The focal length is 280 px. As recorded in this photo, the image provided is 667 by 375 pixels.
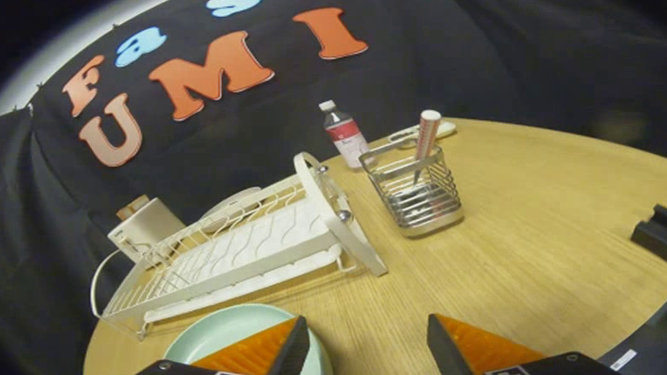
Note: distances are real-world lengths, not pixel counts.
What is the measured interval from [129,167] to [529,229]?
3.548ft

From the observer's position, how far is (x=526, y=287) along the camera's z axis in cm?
16.0

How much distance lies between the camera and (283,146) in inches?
32.95

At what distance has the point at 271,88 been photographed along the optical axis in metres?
0.770

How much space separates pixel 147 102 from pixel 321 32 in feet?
1.943

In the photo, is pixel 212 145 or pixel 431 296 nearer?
pixel 431 296

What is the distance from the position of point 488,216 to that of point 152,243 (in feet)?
2.344

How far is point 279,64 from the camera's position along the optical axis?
29.30 inches

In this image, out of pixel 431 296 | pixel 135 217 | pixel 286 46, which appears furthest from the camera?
pixel 286 46

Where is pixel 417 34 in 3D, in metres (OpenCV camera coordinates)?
(0.245, -0.563, 0.726)

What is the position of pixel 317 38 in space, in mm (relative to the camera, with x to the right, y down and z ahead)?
(-55, -513, 724)

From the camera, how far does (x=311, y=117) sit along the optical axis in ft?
2.665

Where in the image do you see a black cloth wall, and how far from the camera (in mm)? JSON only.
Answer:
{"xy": [484, 34], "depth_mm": 709}

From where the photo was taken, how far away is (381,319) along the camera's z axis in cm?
19.8

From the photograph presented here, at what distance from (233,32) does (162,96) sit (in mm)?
309

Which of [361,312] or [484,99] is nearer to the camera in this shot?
[361,312]

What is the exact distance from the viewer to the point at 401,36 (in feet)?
2.387

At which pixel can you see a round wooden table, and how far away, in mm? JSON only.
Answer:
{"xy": [553, 231], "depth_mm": 198}

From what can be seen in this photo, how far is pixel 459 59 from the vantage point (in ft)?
2.481
